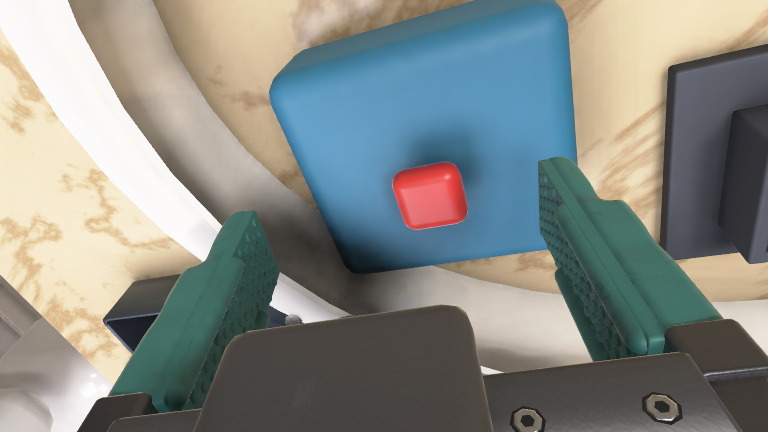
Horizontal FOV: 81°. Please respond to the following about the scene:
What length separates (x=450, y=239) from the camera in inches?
9.81

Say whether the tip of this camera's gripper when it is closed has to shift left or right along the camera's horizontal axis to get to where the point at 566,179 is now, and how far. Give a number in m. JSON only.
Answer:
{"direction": "right", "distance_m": 0.047}

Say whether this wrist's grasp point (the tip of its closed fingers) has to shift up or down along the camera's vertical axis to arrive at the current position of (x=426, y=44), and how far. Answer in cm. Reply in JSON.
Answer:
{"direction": "up", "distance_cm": 7.5}

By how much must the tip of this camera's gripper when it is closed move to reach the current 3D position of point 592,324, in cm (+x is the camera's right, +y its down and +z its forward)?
(4.7, 2.6, -4.4)

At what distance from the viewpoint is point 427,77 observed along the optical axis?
0.651ft

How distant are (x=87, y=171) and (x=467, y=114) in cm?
28.3

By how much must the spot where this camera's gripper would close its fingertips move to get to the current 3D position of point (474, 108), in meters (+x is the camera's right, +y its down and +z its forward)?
(0.036, -0.049, 0.046)

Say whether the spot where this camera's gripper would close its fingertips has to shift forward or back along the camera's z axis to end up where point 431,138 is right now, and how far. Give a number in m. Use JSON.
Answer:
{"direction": "forward", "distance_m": 0.057}

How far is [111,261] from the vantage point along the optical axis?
385 millimetres

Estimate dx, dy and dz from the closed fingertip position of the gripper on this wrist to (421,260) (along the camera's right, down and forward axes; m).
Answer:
(0.016, 0.024, 0.103)

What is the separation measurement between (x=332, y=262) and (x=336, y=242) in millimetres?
44

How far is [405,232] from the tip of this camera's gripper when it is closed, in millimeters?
93

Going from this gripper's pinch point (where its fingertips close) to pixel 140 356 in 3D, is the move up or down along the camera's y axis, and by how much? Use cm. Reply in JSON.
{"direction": "down", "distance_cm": 3.1}

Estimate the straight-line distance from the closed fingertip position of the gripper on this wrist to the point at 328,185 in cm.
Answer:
8.9

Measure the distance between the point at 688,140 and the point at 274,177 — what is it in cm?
25.1

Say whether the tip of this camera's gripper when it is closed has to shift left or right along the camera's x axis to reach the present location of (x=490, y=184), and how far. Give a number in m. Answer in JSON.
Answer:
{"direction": "right", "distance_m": 0.048}

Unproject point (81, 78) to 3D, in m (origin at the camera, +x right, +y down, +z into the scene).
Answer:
(-0.120, -0.055, 0.180)

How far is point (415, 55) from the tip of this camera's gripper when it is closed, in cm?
8.0

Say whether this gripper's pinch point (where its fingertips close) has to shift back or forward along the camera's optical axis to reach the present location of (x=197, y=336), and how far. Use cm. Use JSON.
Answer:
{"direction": "back", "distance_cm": 5.0}

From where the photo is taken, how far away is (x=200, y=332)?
0.109 metres
